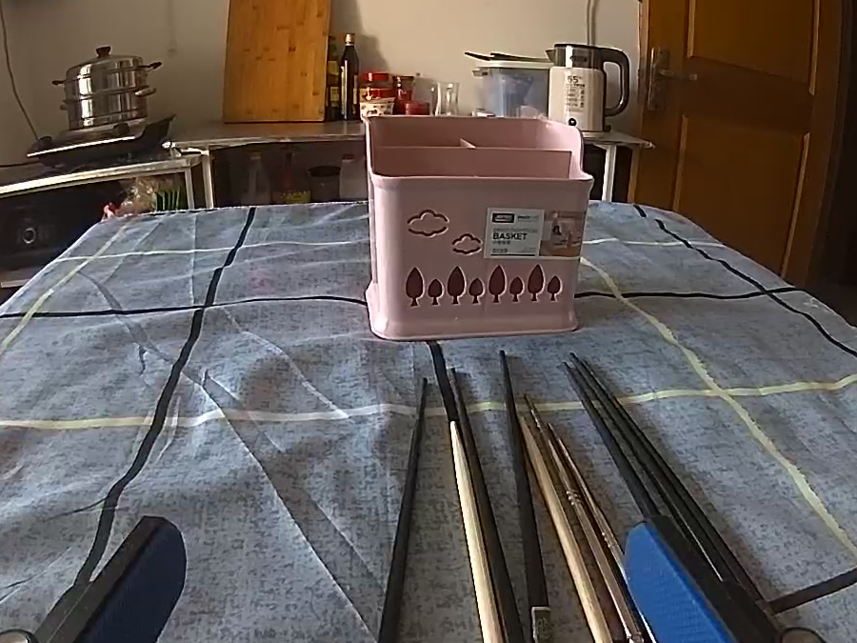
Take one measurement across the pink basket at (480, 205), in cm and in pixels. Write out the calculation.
Real size ≈ 14.2 cm
Opposite edges: (371, 228), (583, 226)
Apparent size = √((583 − 371)² + (228 − 226)²) = 212 px
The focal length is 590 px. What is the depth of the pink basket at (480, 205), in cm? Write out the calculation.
Depth = focal length × real size / apparent size = 590 × 14.2 / 212 = 39.5 cm
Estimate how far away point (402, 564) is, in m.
0.219
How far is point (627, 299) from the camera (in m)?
0.457
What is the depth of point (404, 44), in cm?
160.2
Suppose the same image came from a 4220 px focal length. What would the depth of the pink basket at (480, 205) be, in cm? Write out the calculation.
Depth = focal length × real size / apparent size = 4220 × 14.2 / 212 = 282.7 cm
